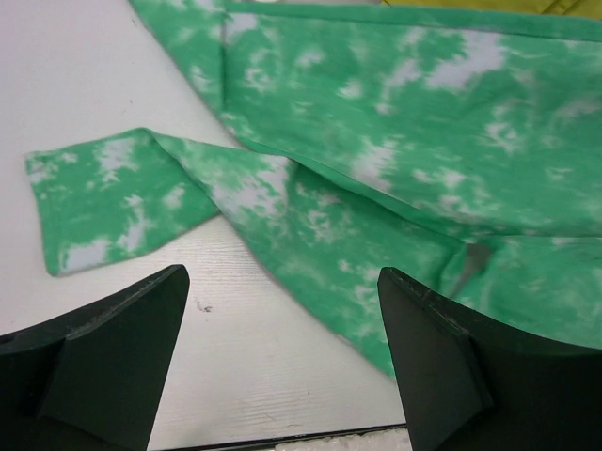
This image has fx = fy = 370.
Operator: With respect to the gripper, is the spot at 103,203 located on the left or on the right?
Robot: Relative to my fingers, the spot at 103,203 is on my left.
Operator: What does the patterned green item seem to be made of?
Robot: It seems to be made of soft fabric.
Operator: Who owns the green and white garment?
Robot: The photo can't show who owns it.
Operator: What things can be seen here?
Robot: Green and white cloth item, yellowish item, white surface, two black gripper fingers
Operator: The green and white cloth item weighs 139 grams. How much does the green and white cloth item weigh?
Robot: 139 grams
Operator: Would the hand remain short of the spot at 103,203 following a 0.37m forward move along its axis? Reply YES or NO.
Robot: NO
